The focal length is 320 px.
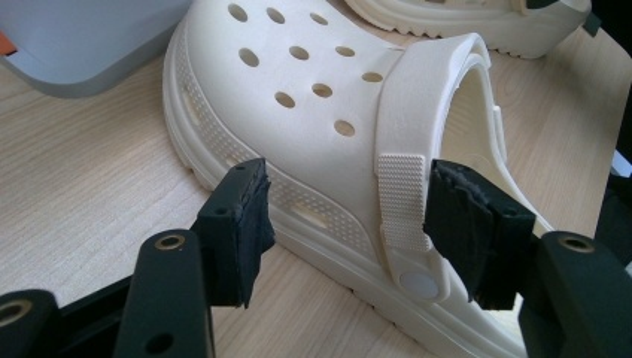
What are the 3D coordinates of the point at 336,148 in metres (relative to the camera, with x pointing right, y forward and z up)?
(0.008, 0.129, 0.012)

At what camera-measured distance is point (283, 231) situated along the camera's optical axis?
160mm

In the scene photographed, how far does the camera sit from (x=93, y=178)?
0.156 meters

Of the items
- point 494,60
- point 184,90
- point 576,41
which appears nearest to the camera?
point 184,90

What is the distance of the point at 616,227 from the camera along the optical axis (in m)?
0.278

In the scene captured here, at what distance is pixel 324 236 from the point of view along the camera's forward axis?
0.490ft

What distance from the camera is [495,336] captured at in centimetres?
14.1

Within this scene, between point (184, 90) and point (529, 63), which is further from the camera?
point (529, 63)

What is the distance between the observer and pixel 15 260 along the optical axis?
0.135 metres

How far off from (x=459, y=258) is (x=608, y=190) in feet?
1.058

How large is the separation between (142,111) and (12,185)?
0.066 metres

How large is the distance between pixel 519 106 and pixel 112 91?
323mm

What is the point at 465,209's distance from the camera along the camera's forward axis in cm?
8.0

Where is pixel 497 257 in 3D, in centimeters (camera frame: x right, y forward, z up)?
(4.1, 7.2, -1.7)

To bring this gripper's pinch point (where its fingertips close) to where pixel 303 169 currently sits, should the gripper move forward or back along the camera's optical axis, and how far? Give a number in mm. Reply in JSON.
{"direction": "forward", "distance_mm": 20}

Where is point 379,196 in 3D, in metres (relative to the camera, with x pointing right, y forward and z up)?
(0.024, 0.125, -0.007)

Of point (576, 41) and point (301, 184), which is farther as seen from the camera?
point (576, 41)

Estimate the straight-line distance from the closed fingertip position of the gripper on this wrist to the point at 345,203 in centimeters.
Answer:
2.0

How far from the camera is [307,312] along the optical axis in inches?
6.60

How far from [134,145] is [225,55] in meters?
0.072

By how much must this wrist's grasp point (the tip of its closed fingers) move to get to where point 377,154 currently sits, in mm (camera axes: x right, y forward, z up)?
(13, 6, 17)

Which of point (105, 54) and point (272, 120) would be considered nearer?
point (272, 120)

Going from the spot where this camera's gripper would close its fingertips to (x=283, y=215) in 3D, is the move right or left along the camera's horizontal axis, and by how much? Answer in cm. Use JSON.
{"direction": "left", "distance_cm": 2.4}

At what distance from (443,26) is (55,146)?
0.293 metres

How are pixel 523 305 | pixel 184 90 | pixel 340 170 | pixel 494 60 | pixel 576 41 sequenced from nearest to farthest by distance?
1. pixel 523 305
2. pixel 340 170
3. pixel 184 90
4. pixel 494 60
5. pixel 576 41

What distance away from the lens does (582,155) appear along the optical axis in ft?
0.995
